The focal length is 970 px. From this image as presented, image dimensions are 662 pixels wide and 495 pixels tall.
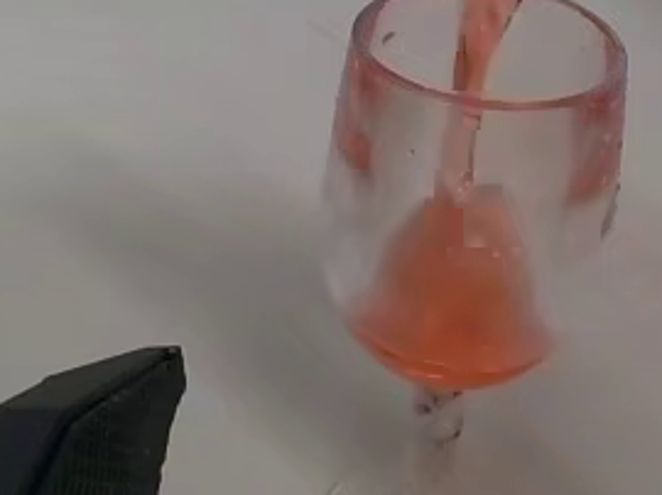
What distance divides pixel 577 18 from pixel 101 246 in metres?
0.255

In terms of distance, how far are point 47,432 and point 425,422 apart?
19.6 cm

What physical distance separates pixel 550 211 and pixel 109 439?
5.16 inches

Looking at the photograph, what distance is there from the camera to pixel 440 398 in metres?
0.254

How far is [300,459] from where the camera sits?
0.325 m

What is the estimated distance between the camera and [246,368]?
357mm

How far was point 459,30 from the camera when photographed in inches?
8.62

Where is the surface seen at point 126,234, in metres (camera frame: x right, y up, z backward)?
(-0.085, 0.005, -0.416)

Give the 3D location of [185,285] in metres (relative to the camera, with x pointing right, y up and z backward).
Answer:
(-0.057, -0.016, -0.392)

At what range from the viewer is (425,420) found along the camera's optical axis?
0.861ft

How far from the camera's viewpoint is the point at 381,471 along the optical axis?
1.055ft

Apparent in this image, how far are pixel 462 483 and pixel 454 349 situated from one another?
0.118 meters

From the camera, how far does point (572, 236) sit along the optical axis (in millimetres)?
203

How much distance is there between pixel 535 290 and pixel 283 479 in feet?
0.468

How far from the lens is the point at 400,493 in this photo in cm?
31.4

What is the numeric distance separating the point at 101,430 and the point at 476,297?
0.438 feet

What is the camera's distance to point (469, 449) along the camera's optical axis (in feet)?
1.077

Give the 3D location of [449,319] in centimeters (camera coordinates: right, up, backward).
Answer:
(2.6, -1.6, -21.0)
